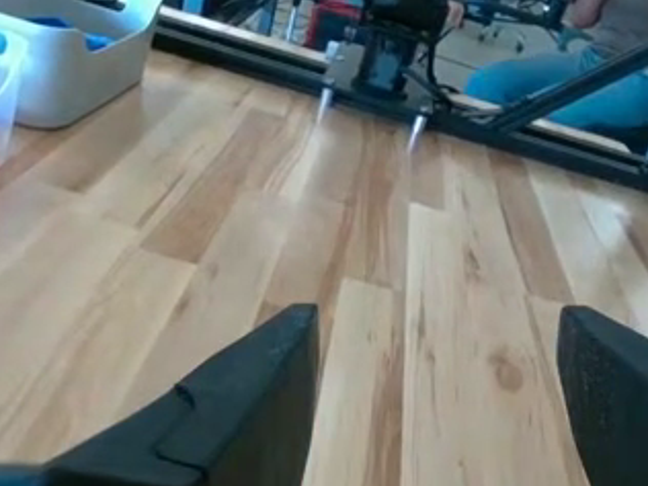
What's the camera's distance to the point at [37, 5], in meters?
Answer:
About 0.643 m.
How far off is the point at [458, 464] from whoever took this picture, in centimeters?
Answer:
About 32.1 cm.
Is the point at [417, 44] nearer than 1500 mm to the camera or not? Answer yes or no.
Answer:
Yes.
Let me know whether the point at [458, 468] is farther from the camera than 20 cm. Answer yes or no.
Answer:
Yes.
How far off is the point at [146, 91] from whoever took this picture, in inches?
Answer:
About 24.8 in.
